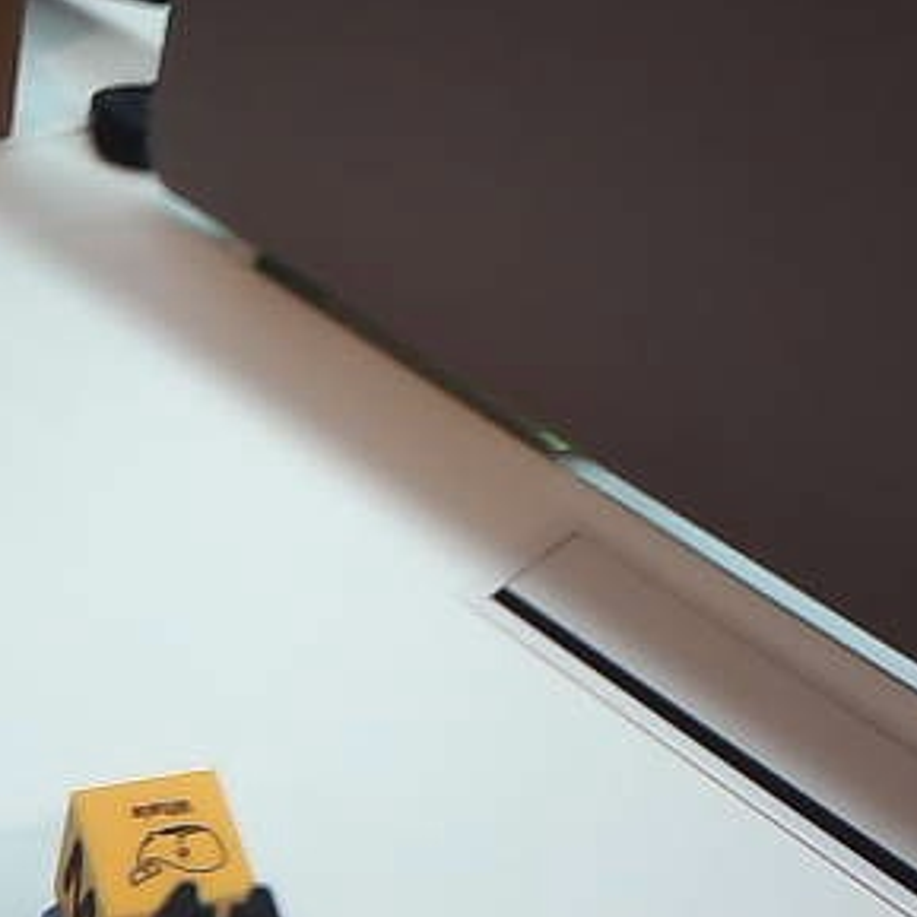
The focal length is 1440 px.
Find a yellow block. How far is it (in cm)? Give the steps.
Pixel: (147, 836)
Endpoints: (61, 905), (246, 859)
Size in pixels = √((246 - 61)² + (905 - 859)²) = 191 px
Physical size ≈ 6.6 cm
Distance from the camera = focal length · physical size / size in pixels = 1440 · 6.6 / 191 = 49.8 cm
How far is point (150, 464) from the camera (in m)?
0.788
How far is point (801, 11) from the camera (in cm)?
67.6
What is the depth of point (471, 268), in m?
0.851
